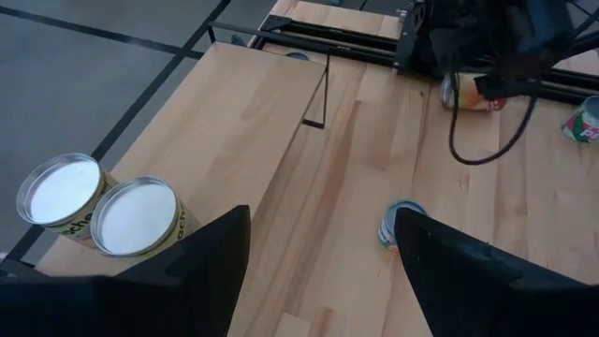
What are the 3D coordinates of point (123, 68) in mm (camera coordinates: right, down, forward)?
(-1166, -670, 1965)

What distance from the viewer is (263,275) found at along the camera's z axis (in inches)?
17.72

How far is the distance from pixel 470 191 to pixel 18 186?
1.993 metres

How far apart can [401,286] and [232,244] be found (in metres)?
0.417

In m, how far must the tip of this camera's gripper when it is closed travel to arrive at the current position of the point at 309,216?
0.391

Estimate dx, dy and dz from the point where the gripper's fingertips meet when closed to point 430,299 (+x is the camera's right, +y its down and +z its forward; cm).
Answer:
(2.6, 1.7, -2.4)

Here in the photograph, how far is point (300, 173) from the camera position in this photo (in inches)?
21.22

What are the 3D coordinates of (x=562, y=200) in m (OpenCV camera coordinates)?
(0.434, 0.049, 0.497)

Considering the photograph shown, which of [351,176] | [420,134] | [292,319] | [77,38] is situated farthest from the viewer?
[77,38]

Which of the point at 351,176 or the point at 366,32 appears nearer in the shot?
the point at 351,176

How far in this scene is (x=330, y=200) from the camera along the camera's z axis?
0.510 meters

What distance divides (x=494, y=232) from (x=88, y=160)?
54.6 centimetres

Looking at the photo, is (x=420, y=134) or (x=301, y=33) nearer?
(x=420, y=134)

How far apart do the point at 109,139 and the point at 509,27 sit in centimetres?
186.3

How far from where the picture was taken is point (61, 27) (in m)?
2.200

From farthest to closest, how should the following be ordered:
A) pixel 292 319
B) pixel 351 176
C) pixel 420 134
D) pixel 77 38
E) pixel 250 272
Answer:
1. pixel 77 38
2. pixel 420 134
3. pixel 351 176
4. pixel 250 272
5. pixel 292 319

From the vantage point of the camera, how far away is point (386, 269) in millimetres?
450

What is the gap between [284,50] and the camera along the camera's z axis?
27.71 inches

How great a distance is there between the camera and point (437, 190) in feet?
1.687

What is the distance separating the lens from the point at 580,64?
64.0 cm

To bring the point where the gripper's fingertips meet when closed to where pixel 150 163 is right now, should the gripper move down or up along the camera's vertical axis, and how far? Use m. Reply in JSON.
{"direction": "up", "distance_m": 0.029}

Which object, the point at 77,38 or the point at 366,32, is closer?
the point at 366,32

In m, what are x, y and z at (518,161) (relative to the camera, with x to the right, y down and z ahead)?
(0.391, -0.018, 0.538)

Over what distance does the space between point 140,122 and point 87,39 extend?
3.144 ft

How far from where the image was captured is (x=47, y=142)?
65.49 inches

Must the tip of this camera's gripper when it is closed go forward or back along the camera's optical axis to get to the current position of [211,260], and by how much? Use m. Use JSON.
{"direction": "back", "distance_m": 0.040}

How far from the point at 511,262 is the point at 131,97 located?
83.65 inches
